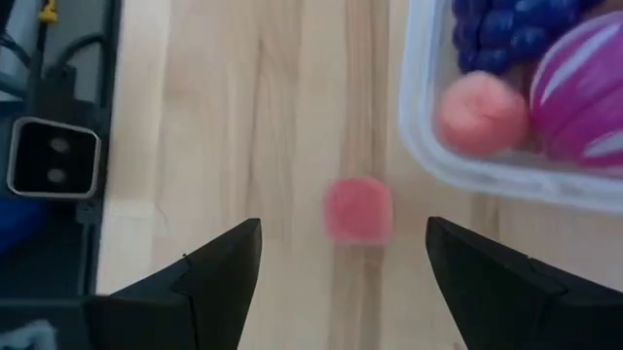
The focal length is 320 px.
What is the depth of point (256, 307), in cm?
16.6
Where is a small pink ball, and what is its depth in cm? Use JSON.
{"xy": [482, 113], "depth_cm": 10.8}
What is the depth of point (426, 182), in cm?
14.2
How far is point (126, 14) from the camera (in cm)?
21.8
